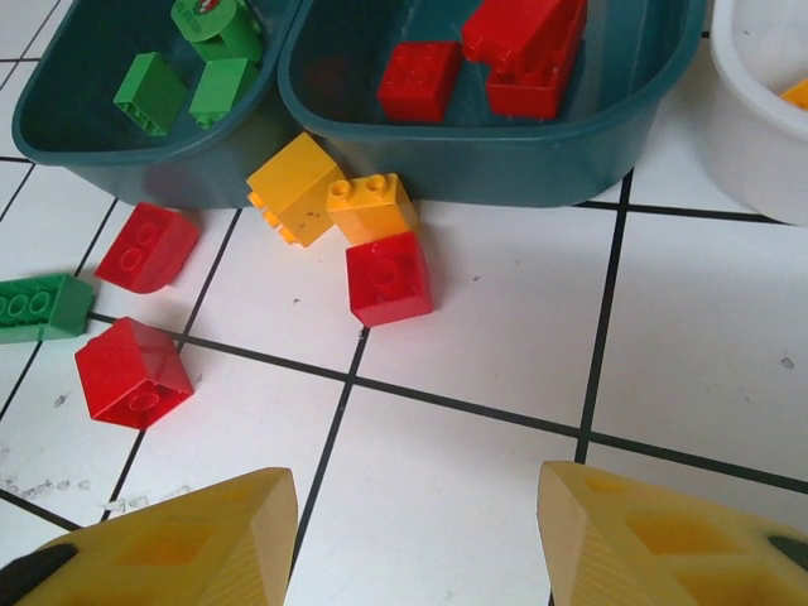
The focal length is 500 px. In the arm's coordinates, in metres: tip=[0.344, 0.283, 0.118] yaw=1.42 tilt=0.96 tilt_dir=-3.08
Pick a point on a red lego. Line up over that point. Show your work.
Red lego: at (390, 278)
Where the gripper would land: (495, 523)
Gap right in the image ≈ -0.032 m
Gap up in the image ≈ 0.094 m
Image right, in the arm's axes = (cos(yaw), sin(yaw)) = (cos(1.42), sin(1.42)) = (0.150, 0.989)
Image up, in the arm's axes = (-sin(yaw), cos(yaw)) = (-0.989, 0.150)
Move = gap right * image right + gap up * image up = -0.032 * (0.150, 0.989) + 0.094 * (-0.989, 0.150) = (-0.098, -0.018) m
Target = tip + move = (0.344, 0.283) + (-0.098, -0.018) = (0.246, 0.265) m
Distance to move = sqrt((-0.098)^2 + (-0.018)^2) = 0.100 m
Lined up before the move (within 0.02 m)? 0.100 >= 0.02, so no
